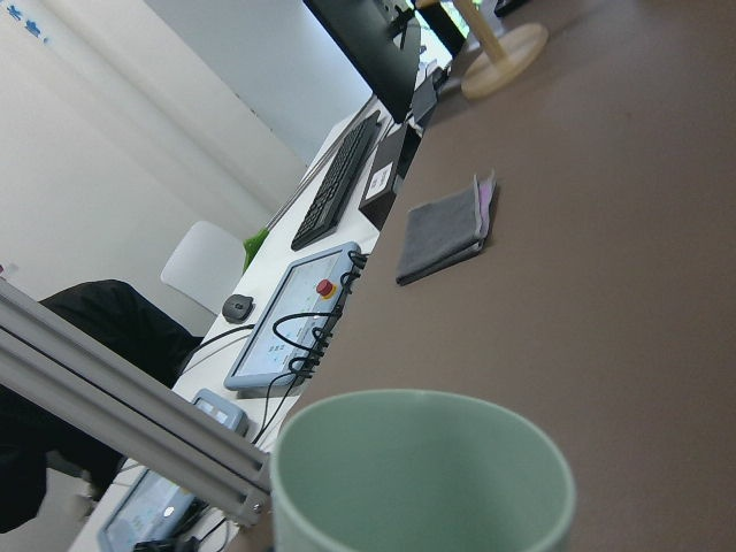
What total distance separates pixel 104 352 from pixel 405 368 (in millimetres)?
276

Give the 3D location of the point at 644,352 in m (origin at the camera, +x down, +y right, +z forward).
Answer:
(0.050, 0.188, 0.365)

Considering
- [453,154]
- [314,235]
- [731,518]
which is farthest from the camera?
[314,235]

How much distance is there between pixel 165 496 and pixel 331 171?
2.753 feet

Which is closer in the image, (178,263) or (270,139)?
(178,263)

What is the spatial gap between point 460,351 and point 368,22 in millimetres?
674

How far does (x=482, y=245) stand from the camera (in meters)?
0.576

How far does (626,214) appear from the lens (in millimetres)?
461

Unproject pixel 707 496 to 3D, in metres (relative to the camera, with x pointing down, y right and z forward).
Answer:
(0.116, 0.181, 0.284)

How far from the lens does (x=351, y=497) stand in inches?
6.39

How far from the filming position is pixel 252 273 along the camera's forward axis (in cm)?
136.9

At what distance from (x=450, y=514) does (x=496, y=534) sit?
1.5 centimetres

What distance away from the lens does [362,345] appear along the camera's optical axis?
1.997 ft

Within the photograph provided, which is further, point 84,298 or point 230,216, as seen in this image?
point 230,216

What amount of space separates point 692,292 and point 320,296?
0.650 m

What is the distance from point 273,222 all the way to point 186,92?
1017 millimetres

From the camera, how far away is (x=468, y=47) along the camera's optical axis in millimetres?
993

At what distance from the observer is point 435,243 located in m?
0.622

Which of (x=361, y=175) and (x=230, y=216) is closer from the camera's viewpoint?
(x=361, y=175)

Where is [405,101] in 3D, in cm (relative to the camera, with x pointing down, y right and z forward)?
(-30.7, 6.3, 92.4)

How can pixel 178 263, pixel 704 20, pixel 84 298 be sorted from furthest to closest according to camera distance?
1. pixel 178 263
2. pixel 84 298
3. pixel 704 20

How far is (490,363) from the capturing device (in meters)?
0.455

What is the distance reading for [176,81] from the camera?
2.138 m
